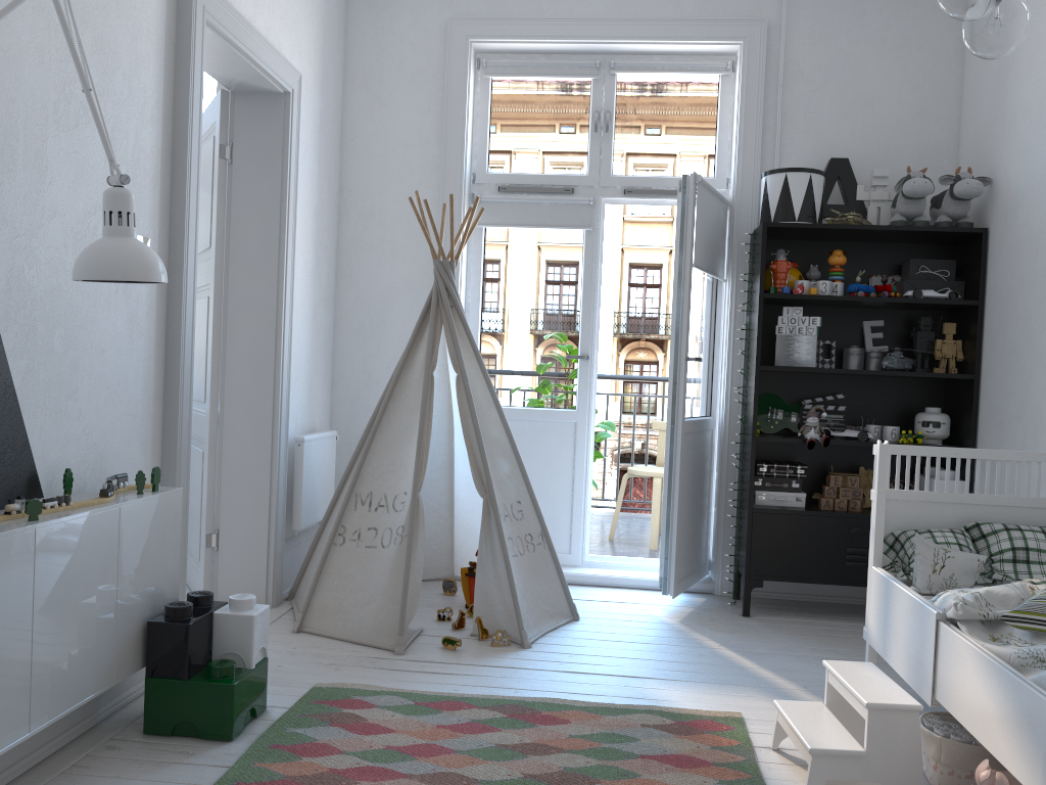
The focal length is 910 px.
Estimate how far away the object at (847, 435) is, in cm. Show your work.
Edges: (825, 430), (875, 436)
Physical size ≈ 21.4 cm
Apparent size = √((875 - 825)² + (436 - 430)²) = 50 px
Depth = focal length × physical size / apparent size = 910 × 21.4 / 50 = 389.5 cm
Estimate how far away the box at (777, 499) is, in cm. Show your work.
Edges: (755, 499), (805, 500)
Physical size ≈ 22.5 cm
Apparent size = √((805 - 755)² + (500 - 499)²) = 50 px
Depth = focal length × physical size / apparent size = 910 × 22.5 / 50 = 409.5 cm
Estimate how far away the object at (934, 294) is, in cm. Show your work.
Edges: (902, 294), (960, 296)
Physical size ≈ 24.4 cm
Apparent size = √((960 - 902)² + (296 - 294)²) = 58 px
Depth = focal length × physical size / apparent size = 910 × 24.4 / 58 = 382.8 cm
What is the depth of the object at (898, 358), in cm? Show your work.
Edges: (864, 358), (931, 360)
Physical size ≈ 28.9 cm
Apparent size = √((931 - 864)² + (360 - 358)²) = 67 px
Depth = focal length × physical size / apparent size = 910 × 28.9 / 67 = 392.5 cm
